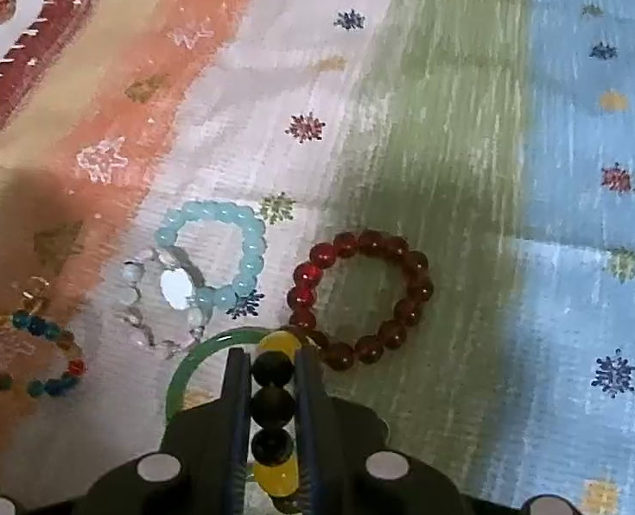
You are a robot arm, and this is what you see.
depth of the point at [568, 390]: 22.0 cm.
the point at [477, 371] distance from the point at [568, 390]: 4.5 cm.
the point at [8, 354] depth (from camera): 26.7 cm.
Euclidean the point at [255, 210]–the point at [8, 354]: 16.9 cm.
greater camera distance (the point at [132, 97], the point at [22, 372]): The point at [132, 97].
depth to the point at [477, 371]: 23.3 cm.
